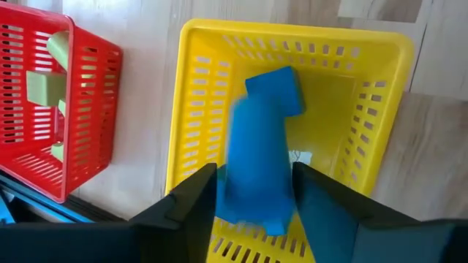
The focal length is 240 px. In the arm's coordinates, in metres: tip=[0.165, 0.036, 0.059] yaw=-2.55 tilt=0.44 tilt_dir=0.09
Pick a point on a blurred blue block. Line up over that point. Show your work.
Blurred blue block: pixel (256, 172)
Spot straight below the gripper: (257, 174)
Offset right in the picture ~ 0.003 m
Offset up in the picture ~ 0.005 m
Picture right, in the arm's axes = (cos(yaw), sin(yaw)) = (cos(-2.55), sin(-2.55)) = (-0.830, -0.558)
Picture up, in the arm's axes = (-sin(yaw), cos(yaw)) = (0.558, -0.830)
Move = offset right * picture right + offset up * picture up = 0.003 * (-0.830, -0.558) + 0.005 * (0.558, -0.830) = (0.000, -0.006) m
Goal = tip + move = (0.165, 0.036) + (0.000, -0.006) = (0.165, 0.030) m
Distance to move = sqrt(0.000**2 + (-0.006)**2) = 0.006 m
Lined up already (within 0.02 m)? 0.006 < 0.02, so yes
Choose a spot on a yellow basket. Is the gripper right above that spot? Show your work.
Yellow basket: pixel (380, 88)
Spot straight below the gripper: (257, 174)
Offset right in the picture ~ 0.053 m
Offset up in the picture ~ 0.041 m
Picture right, in the arm's axes = (cos(yaw), sin(yaw)) = (cos(-2.55), sin(-2.55)) = (-0.830, -0.558)
Picture up, in the arm's axes = (-sin(yaw), cos(yaw)) = (0.558, -0.830)
Move = offset right * picture right + offset up * picture up = 0.053 * (-0.830, -0.558) + 0.041 * (0.558, -0.830) = (-0.021, -0.064) m
Goal = tip + move = (0.165, 0.036) + (-0.021, -0.064) = (0.144, -0.028) m
Distance to move = sqrt((-0.021)**2 + (-0.064)**2) = 0.067 m
Lined up (within 0.02 m)? 0.067 >= 0.02, so no
